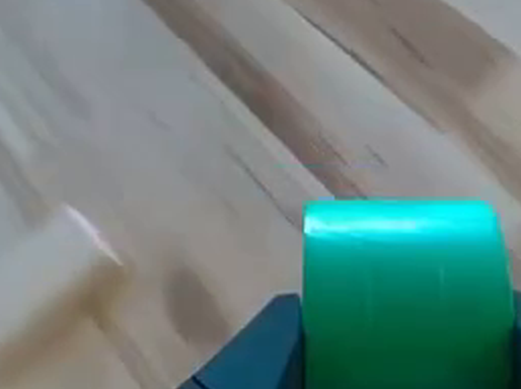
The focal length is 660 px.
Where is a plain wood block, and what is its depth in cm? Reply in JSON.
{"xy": [31, 290], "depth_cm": 23.9}
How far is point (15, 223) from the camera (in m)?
0.271
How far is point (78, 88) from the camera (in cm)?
29.4
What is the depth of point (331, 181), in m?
0.246
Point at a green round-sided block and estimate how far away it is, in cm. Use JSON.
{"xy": [410, 317], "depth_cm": 9.4}
